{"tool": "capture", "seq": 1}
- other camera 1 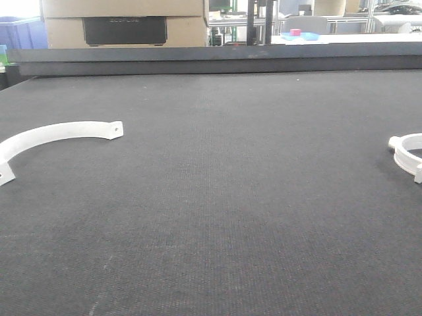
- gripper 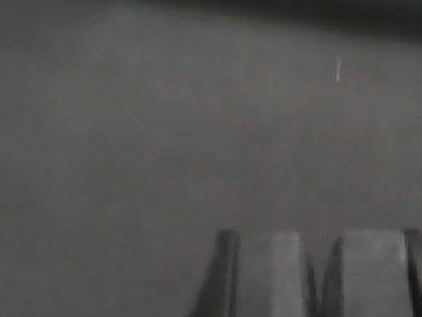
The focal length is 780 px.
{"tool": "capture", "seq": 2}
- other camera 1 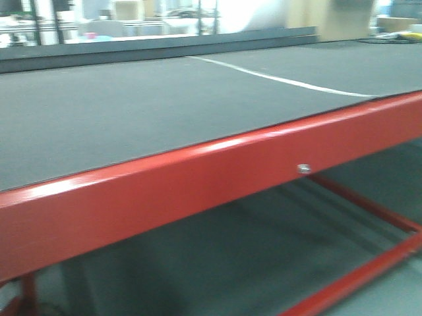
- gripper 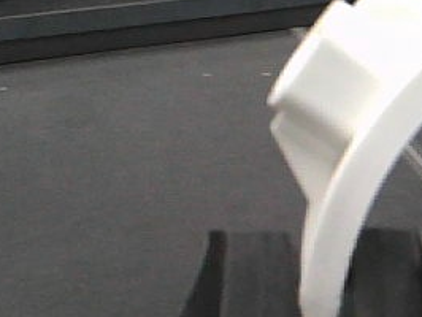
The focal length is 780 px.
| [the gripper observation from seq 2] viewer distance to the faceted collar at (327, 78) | 4.0 in |
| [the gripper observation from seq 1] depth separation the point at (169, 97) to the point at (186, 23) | 5.1 in |
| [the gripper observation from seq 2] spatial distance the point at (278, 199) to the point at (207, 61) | 17.9 in |
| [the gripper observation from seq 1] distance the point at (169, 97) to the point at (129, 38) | 4.8 in |
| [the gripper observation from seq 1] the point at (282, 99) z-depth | 28.7 in |
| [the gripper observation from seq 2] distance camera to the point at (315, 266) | 3.8 in |
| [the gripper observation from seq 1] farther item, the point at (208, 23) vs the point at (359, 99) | the point at (208, 23) |
